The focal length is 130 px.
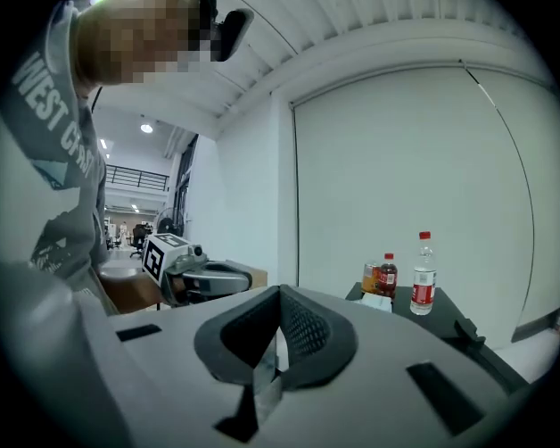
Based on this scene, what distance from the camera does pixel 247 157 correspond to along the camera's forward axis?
1.23 m

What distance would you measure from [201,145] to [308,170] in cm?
230.0

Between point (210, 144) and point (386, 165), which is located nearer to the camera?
point (386, 165)

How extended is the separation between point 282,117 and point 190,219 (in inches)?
82.31

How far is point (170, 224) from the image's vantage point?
8.020 ft

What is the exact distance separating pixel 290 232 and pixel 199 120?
1919mm

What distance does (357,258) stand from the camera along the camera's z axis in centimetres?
78.1

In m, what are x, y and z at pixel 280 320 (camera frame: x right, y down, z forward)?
(0.000, 0.079, 0.096)

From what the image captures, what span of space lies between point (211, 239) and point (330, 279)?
1.38 meters

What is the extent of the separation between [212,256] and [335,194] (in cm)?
150.8

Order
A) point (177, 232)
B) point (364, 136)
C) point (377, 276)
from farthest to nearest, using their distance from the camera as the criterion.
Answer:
point (177, 232)
point (364, 136)
point (377, 276)

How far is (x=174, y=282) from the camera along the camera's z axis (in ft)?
0.61

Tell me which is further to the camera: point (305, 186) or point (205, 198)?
point (205, 198)

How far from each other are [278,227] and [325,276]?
0.49 meters

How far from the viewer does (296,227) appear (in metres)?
1.10

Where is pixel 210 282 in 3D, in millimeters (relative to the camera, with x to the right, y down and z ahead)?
(-106, 90, 184)

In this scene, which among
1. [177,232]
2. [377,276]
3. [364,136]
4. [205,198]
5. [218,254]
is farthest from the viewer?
[177,232]

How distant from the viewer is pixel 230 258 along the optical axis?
1.29 m

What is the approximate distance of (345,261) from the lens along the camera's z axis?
82.6 cm

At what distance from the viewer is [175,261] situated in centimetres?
19.6

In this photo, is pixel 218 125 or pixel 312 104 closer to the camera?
pixel 312 104

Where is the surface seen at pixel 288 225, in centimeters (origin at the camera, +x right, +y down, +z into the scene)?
(6.5, 1.0, 102.6)

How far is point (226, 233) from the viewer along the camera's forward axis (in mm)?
1354
